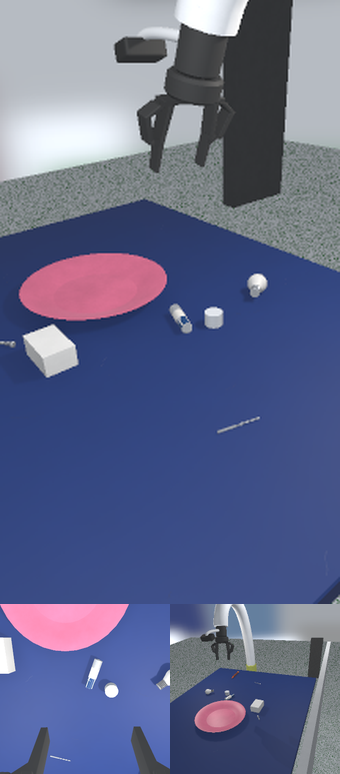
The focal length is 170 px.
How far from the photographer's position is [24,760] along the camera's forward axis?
1.532ft

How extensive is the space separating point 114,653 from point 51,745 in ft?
0.93

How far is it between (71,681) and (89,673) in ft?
0.16

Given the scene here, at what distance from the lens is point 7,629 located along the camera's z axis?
1.219 feet

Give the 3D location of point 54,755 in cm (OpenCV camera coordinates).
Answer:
(-8.2, 17.8, 45.5)

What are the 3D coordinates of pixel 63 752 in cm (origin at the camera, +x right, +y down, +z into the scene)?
(-5.7, 16.8, 45.0)

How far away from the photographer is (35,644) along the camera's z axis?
1.235 feet

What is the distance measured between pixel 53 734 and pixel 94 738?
107 millimetres

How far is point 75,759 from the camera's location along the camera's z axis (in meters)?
0.45

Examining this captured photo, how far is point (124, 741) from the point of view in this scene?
428 millimetres

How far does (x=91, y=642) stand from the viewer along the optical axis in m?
0.34

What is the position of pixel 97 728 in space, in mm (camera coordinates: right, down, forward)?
(30, 97, 423)

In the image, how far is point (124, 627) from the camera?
1.158ft

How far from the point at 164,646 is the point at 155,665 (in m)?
0.04

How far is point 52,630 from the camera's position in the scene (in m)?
0.36

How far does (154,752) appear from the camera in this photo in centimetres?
43.0

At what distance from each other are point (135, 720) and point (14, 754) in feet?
1.10
